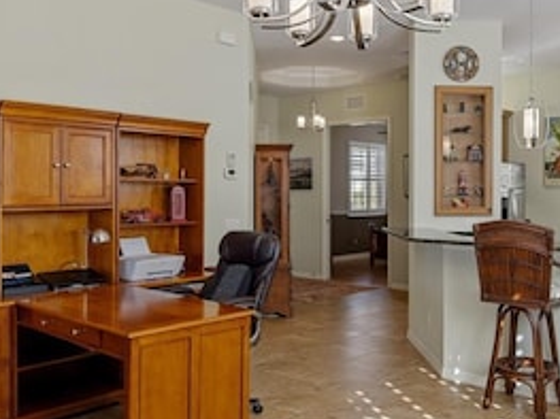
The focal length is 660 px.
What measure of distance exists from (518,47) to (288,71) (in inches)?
108

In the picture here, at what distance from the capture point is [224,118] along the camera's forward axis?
5.48 metres

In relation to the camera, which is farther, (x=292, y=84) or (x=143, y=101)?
(x=292, y=84)

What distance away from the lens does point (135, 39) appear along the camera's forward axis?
4.86m

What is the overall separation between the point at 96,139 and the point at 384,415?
8.10 feet

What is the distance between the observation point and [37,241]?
432 cm

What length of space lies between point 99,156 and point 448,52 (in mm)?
3061

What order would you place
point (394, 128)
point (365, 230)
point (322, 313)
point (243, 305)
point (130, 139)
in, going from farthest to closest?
point (365, 230)
point (394, 128)
point (322, 313)
point (130, 139)
point (243, 305)

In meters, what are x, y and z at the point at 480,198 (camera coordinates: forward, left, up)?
(5.73, -1.79, 0.10)

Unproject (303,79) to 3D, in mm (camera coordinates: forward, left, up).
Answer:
(8549, -323, 1700)

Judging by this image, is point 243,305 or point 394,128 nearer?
point 243,305

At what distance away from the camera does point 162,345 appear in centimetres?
297

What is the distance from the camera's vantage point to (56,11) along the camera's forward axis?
4.41m

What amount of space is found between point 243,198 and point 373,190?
21.0 ft

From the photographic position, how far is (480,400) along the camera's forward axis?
13.3 ft

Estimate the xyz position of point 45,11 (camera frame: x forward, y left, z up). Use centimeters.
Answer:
(436, 151, 129)

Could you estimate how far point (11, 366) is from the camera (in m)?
3.67

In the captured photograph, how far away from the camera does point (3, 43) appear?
4.18 m

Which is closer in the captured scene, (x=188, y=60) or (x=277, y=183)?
(x=188, y=60)

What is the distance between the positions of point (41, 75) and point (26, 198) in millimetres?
906

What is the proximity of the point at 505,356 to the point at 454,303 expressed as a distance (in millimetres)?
532

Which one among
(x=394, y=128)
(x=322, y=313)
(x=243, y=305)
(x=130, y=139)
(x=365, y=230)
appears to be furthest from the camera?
(x=365, y=230)

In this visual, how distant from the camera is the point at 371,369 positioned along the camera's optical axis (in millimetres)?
4815
